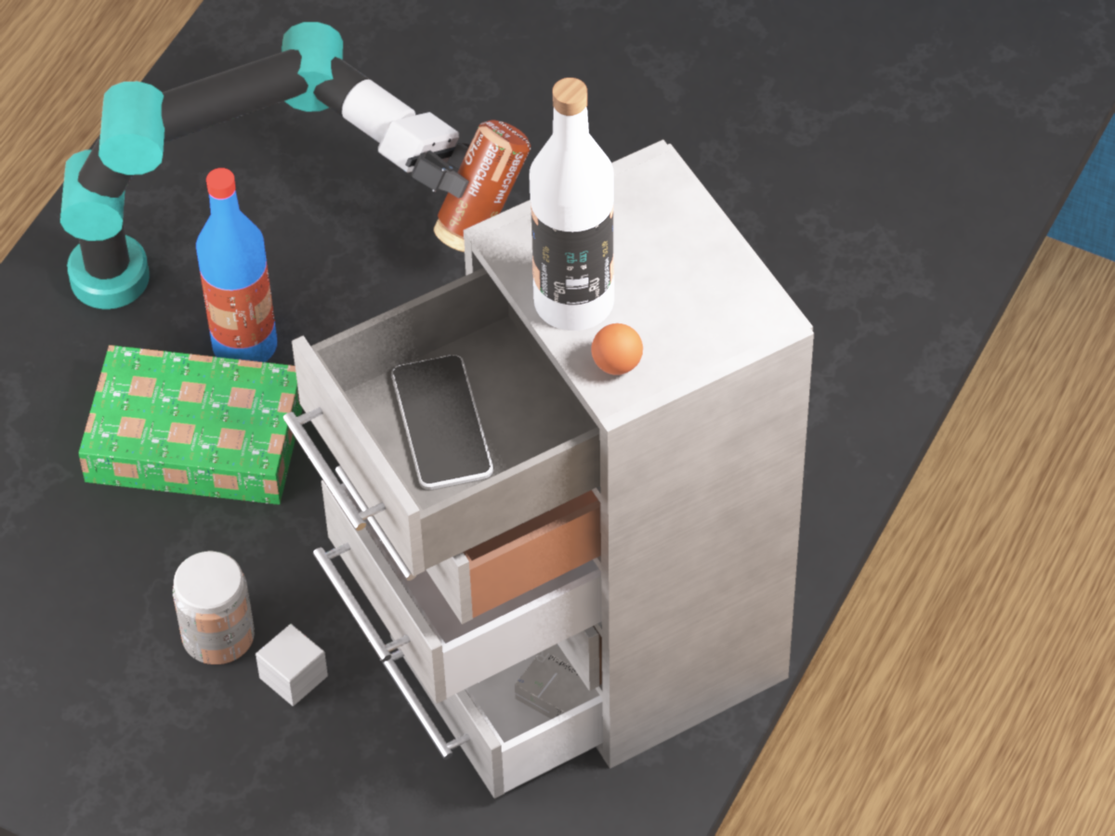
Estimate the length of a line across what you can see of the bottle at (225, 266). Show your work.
Real size: about 7.5 cm
Edges: (199, 271), (266, 261)
Size in pixels = sqrt((266 - 199)^2 + (271 - 261)^2) = 68 px
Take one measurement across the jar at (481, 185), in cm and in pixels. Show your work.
Real size: about 15.5 cm
Edges: (453, 247), (510, 126)
Size in pixels = sqrt((510 - 453)^2 + (247 - 126)^2) = 134 px
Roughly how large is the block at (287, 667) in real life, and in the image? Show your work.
Real size: about 6.8 cm
Edges: (268, 685), (315, 644)
Size in pixels = sqrt((315 - 268)^2 + (685 - 644)^2) = 62 px
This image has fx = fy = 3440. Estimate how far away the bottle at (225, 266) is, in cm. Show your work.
Depth = focal length * real size / size in pixels = 3440 * 7.5 / 68 = 379.4 cm
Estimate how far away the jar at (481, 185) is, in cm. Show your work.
Depth = focal length * real size / size in pixels = 3440 * 15.5 / 134 = 397.9 cm
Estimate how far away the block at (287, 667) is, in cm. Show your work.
Depth = focal length * real size / size in pixels = 3440 * 6.8 / 62 = 377.3 cm
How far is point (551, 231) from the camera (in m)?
3.15
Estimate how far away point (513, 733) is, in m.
3.71
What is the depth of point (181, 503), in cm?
391.0
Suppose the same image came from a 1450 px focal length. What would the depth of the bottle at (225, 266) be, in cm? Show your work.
Depth = focal length * real size / size in pixels = 1450 * 7.5 / 68 = 159.9 cm
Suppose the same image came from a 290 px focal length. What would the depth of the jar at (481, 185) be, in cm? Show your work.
Depth = focal length * real size / size in pixels = 290 * 15.5 / 134 = 33.5 cm
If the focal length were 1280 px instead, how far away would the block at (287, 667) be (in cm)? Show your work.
Depth = focal length * real size / size in pixels = 1280 * 6.8 / 62 = 140.4 cm
